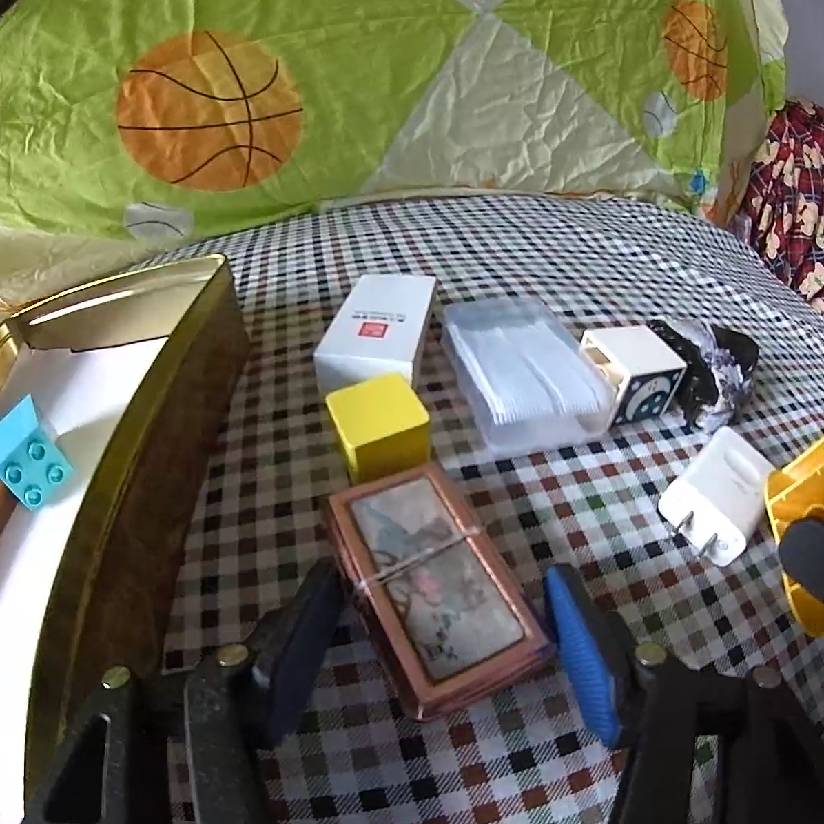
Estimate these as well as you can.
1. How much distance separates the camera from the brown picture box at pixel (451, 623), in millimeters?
Close to 101 millimeters.
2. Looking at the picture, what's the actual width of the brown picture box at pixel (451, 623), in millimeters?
I'd say 41 millimeters.
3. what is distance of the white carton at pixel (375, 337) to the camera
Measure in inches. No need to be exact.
Its depth is about 6 inches.
